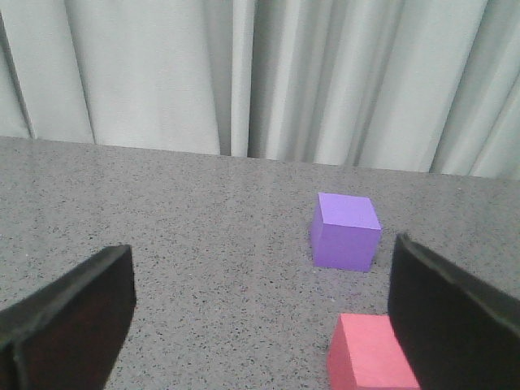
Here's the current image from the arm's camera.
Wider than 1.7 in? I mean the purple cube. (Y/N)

Y

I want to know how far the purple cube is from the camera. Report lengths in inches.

about 16.3 in

